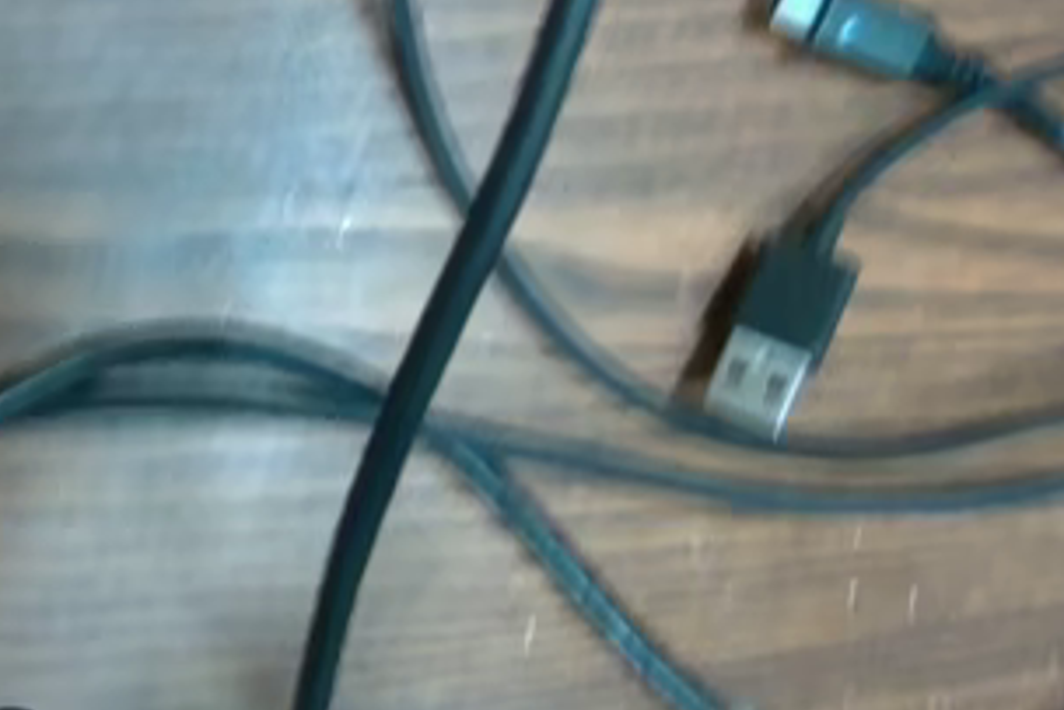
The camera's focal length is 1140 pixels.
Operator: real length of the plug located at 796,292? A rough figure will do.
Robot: approx. 3 cm
